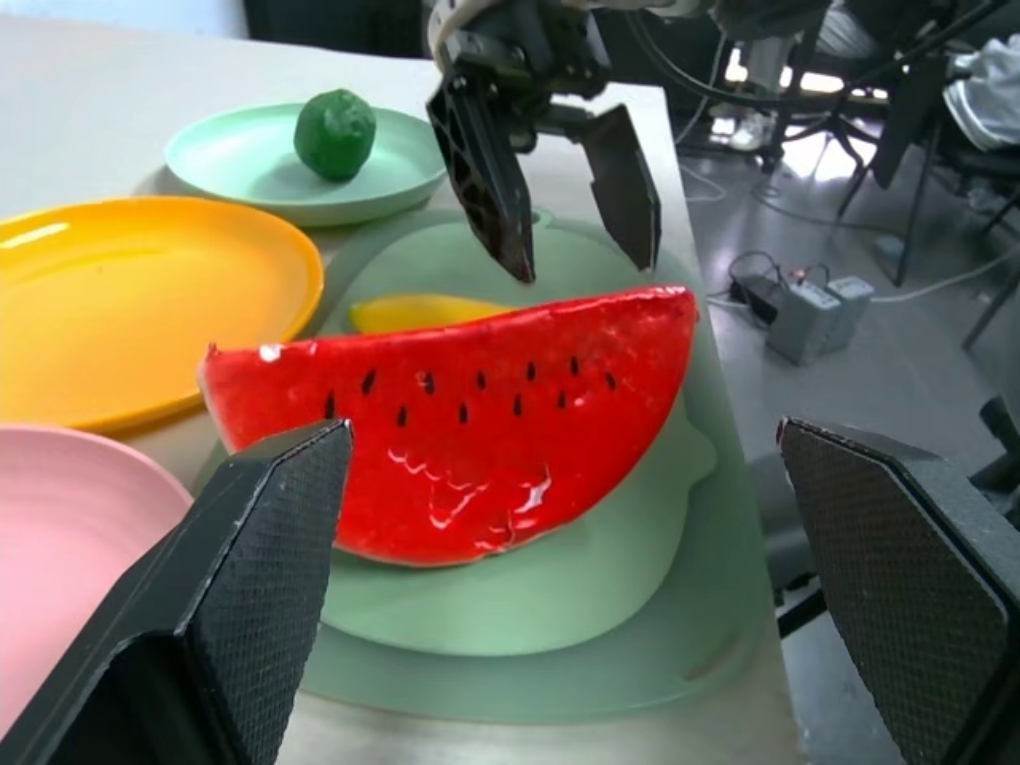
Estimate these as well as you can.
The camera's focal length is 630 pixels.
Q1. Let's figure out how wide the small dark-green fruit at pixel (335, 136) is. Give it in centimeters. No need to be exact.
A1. ~5cm

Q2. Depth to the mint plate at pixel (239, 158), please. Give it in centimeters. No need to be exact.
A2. ~45cm

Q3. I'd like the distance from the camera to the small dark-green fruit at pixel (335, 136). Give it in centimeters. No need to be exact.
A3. ~41cm

